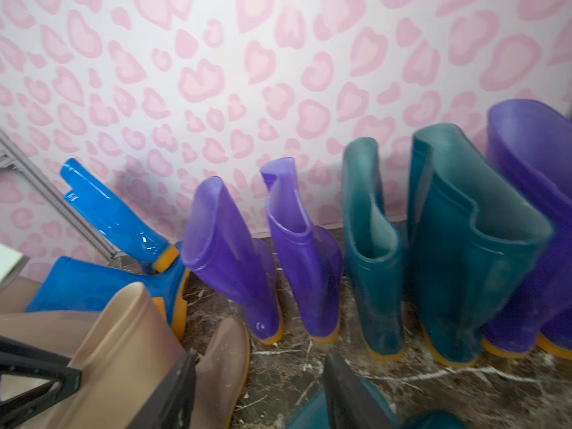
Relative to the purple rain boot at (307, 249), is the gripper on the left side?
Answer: yep
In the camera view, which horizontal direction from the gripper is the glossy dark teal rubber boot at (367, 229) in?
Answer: right
